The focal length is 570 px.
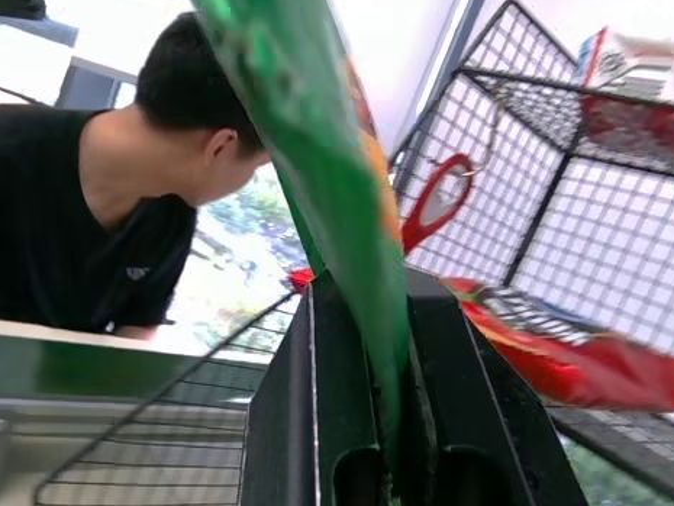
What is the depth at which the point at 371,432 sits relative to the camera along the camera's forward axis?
60mm

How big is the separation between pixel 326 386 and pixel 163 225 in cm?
82.7

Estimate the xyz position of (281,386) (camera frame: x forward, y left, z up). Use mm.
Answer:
(65, 6, -15)

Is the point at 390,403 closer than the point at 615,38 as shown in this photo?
Yes

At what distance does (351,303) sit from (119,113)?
758 millimetres

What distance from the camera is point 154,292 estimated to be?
88.8 cm

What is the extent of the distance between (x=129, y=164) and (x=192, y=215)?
14.9cm

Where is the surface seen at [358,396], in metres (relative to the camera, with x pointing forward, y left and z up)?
(0.063, -0.002, -0.016)

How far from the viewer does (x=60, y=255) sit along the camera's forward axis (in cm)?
77.2

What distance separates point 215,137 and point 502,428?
0.709 meters

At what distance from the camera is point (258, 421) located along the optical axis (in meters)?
0.064

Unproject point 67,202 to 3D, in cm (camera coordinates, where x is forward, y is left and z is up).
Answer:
(75.4, 36.7, 6.9)

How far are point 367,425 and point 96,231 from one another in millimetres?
811

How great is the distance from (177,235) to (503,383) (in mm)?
846

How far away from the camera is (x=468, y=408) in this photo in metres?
0.064

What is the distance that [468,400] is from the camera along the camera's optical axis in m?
0.064

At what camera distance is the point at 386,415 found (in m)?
0.068

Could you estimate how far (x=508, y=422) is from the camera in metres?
0.064

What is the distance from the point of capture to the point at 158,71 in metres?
0.677
